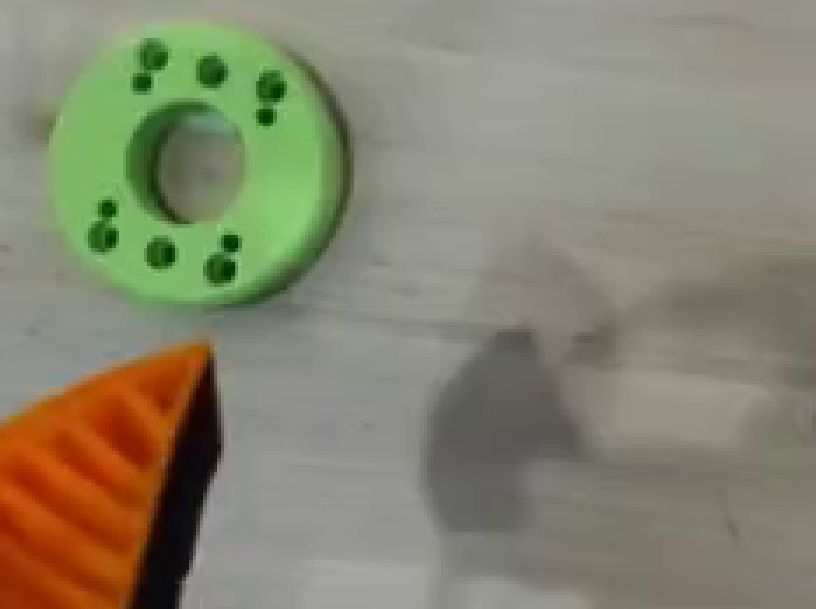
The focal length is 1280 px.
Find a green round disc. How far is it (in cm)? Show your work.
Location: (190, 68)
Opposite edges: (50, 166), (344, 166)
Span in pixels = 344 - 50 = 294 px
True span ~ 9.1 cm
Depth = focal length * true span / span in pixels = 1280 * 9.1 / 294 = 39.6 cm
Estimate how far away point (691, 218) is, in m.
0.390
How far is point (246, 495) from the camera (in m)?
0.402
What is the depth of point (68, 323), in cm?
41.1
